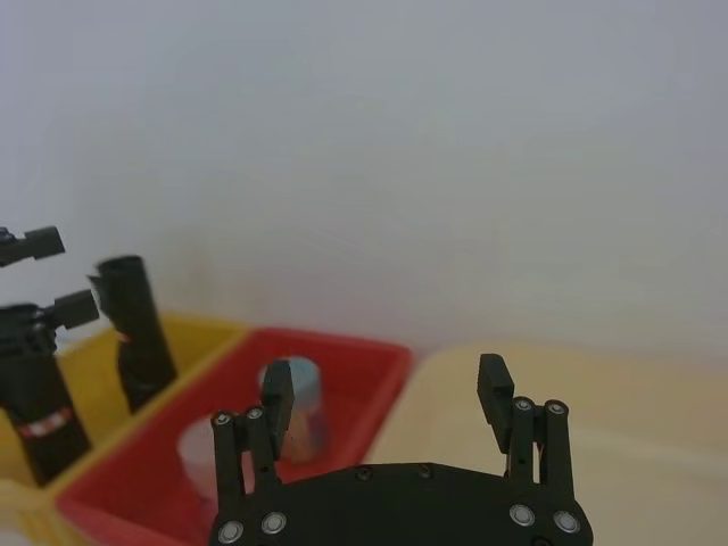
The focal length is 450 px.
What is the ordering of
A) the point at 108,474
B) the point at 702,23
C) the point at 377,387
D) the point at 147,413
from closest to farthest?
the point at 702,23 < the point at 108,474 < the point at 147,413 < the point at 377,387

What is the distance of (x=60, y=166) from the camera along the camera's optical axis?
0.517m

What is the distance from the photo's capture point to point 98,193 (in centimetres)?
51.5

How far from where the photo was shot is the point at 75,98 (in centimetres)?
47.0

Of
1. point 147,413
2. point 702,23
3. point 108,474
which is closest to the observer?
point 702,23

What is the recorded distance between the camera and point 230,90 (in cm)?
40.4

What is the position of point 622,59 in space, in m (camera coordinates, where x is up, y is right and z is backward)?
(0.138, 0.166, -0.286)

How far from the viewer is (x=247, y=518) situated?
0.100 meters

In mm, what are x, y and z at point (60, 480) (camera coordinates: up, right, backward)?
(-143, -210, -304)

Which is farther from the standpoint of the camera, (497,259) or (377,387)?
(377,387)

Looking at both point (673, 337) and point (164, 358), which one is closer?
point (673, 337)

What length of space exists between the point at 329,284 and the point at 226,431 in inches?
12.38

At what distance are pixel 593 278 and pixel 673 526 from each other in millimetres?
174

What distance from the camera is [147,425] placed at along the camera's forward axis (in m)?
0.351

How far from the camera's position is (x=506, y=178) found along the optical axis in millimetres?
345

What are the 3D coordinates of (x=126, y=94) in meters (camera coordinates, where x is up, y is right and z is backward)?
(0.180, -0.241, -0.447)

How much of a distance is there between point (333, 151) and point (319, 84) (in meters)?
0.056

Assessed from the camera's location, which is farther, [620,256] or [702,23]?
[620,256]

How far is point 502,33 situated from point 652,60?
0.316ft

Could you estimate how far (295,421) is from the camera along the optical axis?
363 millimetres

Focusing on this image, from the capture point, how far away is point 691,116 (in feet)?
0.949

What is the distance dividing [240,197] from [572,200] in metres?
0.304

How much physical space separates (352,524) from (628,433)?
13.10 inches
